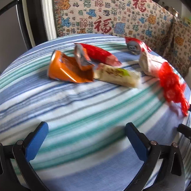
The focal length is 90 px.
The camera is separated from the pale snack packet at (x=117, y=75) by 14 centimeters.
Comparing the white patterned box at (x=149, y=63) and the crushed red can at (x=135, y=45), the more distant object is the crushed red can.
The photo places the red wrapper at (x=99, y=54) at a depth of 18 centimeters.
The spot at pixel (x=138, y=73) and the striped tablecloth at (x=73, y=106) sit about 12 centimeters from each other.
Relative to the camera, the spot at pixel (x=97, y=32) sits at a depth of 50 centimeters.
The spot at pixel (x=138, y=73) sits 14 centimeters from the camera.
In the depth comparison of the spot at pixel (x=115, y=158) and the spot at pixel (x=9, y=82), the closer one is the spot at pixel (x=115, y=158).
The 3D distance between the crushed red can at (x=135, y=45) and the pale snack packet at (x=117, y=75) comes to 16 centimeters.
